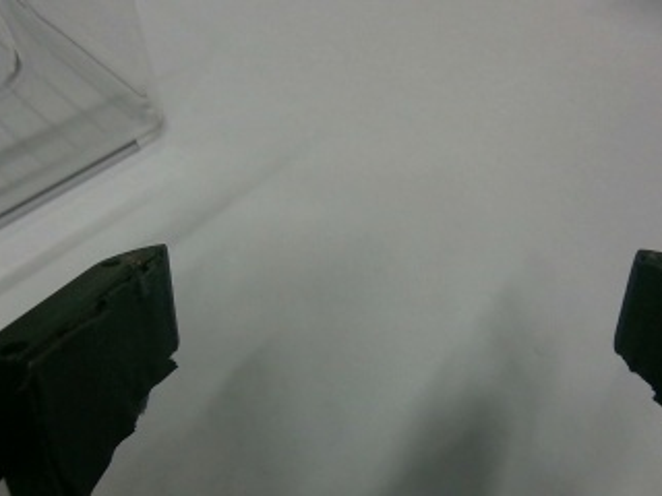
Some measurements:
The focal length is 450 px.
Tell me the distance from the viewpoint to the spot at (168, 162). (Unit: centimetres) That's 15.3 centimetres.
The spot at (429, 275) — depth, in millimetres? Roughly 139 millimetres from the viewpoint.
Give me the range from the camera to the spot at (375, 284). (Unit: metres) 0.136 metres.
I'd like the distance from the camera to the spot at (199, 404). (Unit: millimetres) 112 millimetres from the camera.
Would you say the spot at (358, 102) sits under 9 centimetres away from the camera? No
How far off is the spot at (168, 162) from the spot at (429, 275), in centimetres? The distance is about 9.4 centimetres.
